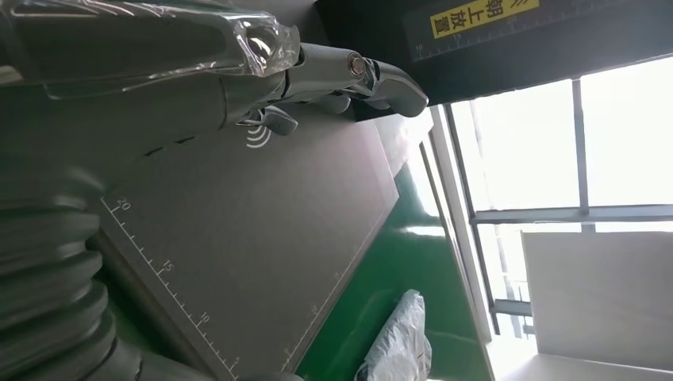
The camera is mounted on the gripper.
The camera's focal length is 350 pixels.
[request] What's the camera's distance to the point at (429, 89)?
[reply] 42.4 centimetres
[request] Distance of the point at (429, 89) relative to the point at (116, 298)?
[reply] 38.4 centimetres
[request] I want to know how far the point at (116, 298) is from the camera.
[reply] 23.4 centimetres
